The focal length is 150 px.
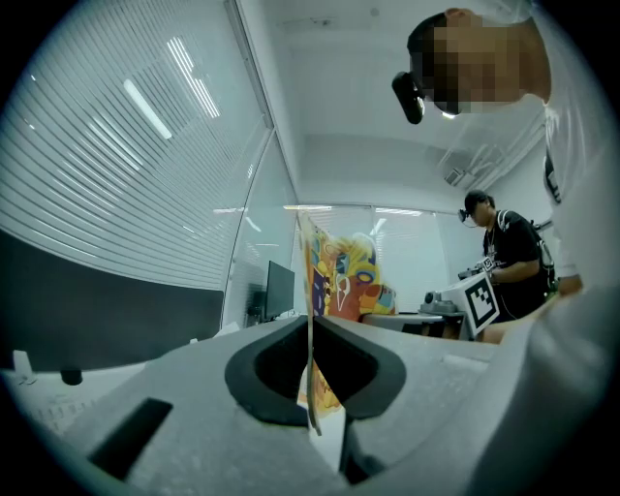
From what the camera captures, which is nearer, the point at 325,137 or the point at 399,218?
the point at 399,218

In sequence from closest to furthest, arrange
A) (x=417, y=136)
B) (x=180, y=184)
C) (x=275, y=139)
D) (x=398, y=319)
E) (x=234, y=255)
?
(x=398, y=319), (x=180, y=184), (x=234, y=255), (x=275, y=139), (x=417, y=136)

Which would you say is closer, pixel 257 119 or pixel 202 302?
pixel 202 302

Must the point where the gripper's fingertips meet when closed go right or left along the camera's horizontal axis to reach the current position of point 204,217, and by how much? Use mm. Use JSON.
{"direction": "left", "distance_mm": 455}

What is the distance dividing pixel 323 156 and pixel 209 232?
2.56m

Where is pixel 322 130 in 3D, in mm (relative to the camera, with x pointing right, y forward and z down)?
(231, 2341, -2176)

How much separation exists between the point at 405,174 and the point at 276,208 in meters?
2.42

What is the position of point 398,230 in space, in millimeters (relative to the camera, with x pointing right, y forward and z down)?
(1387, 2075, -237)

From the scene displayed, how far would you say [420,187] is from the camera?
2176mm

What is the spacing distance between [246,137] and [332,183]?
178.5 centimetres

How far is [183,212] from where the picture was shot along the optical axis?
42.7cm

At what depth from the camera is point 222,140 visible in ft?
1.86

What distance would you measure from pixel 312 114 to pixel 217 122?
7.591 feet

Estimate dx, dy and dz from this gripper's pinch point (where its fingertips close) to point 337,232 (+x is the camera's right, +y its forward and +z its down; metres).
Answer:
(0.408, 2.051, -0.252)

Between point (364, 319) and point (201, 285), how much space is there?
0.64 metres

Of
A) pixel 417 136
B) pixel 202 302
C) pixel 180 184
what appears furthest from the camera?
pixel 417 136

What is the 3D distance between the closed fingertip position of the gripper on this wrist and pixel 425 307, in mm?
196

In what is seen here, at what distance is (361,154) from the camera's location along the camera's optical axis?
2395 mm

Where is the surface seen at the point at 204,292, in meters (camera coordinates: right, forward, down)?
(-0.425, 0.503, 0.190)

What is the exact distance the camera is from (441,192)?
6.992 feet

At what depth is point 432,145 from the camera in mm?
2147

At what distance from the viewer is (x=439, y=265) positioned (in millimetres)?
1855

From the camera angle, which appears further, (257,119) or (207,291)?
(257,119)

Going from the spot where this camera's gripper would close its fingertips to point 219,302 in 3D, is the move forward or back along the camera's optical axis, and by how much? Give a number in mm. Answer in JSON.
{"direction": "forward", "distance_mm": 474}

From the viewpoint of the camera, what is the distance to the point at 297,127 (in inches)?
75.11

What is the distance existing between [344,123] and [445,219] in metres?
2.51

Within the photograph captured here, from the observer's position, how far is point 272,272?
3.159 feet
